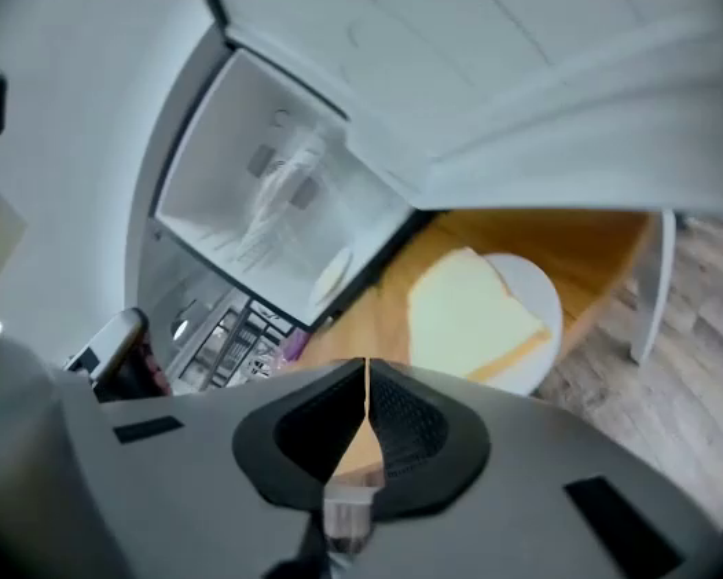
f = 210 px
Q1. Depth check: which is nearer the camera, point (458,198) or point (216,102)?
A1. Point (458,198).

Q2. Point (271,326) is it farther from camera than the bread plate at (474,317)?
A2. Yes.

Q3. how far away is point (546,129) from the camera in this shot
A3. 9.0 centimeters.

Q4. i need the depth for point (547,234)
A4. 16.3 centimeters.

Q5. distance point (458,198) and the bread plate at (474,317)
A5. 11.4 centimeters.

Q6. Give me the range from the camera to point (439,171).
A6. 22.8 centimeters.

Q7. i need the depth for point (308,279)
A7. 58.1 centimeters.

